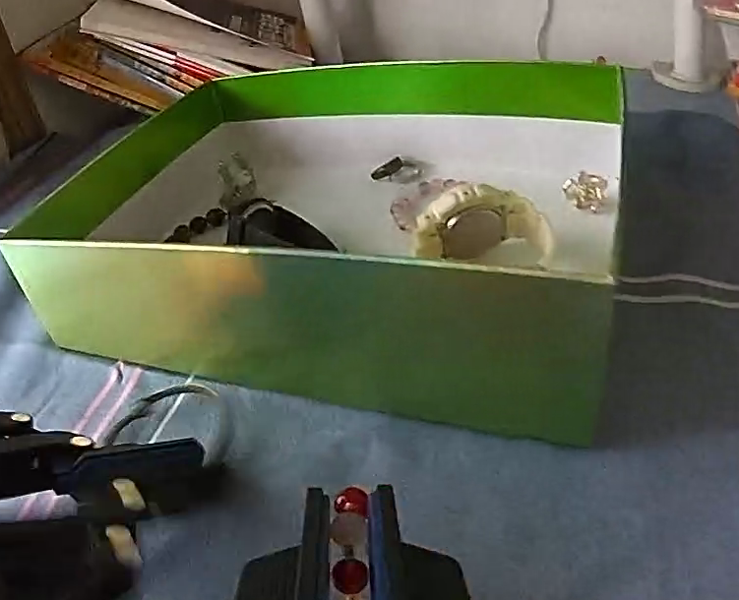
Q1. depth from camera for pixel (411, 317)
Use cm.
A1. 19.1

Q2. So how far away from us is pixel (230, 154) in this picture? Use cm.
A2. 41.2

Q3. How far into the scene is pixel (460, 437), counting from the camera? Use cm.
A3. 21.5

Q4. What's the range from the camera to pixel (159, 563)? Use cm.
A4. 19.1

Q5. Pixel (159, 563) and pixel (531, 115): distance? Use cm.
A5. 30.0

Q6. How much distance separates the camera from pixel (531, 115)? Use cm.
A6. 33.6

